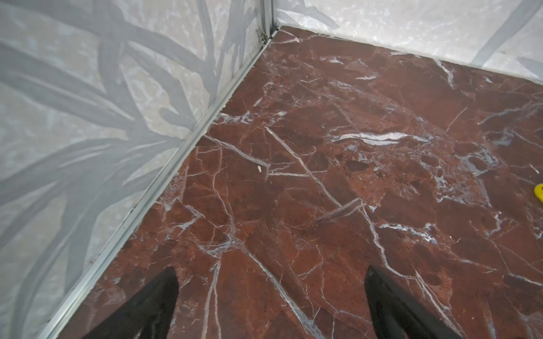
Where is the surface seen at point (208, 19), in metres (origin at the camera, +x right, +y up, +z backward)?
(-0.095, 0.213, -0.291)

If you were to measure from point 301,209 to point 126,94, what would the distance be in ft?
0.789

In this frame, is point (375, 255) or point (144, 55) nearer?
point (375, 255)

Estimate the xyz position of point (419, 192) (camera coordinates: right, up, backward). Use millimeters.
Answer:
(172, -25, -219)

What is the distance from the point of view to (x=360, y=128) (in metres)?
0.263

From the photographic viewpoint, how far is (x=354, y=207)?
21.6 cm

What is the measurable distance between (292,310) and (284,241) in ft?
0.189

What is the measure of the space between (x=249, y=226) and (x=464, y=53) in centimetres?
44.6

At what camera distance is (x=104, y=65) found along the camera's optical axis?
19.6cm

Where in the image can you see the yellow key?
(539, 196)

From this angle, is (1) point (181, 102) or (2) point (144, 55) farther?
(1) point (181, 102)

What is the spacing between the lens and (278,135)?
0.870 ft

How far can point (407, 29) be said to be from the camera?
0.333 meters

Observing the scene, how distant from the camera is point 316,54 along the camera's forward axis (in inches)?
13.28

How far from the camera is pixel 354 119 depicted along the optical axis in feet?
0.887

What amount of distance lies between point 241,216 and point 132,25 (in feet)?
0.752

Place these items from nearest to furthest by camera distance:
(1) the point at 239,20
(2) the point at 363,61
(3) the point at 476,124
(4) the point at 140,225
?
(4) the point at 140,225 < (3) the point at 476,124 < (2) the point at 363,61 < (1) the point at 239,20

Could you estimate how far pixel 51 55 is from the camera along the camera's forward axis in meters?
0.161
